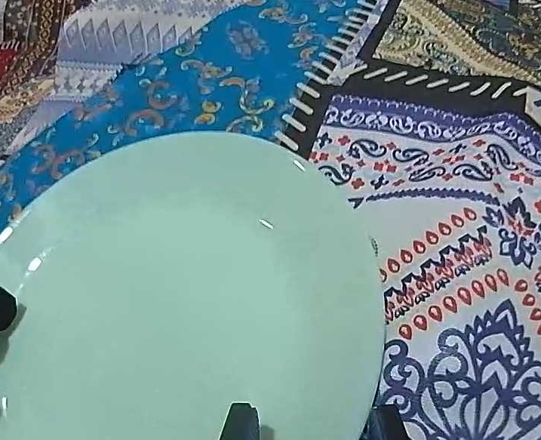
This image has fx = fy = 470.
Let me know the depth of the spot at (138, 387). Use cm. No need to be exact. 14 cm
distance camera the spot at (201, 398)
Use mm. 133 mm
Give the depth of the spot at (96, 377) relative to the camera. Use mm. 148 mm
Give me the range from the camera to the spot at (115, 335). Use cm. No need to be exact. 16 cm
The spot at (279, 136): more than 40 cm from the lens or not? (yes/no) no
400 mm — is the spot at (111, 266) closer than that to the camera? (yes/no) yes
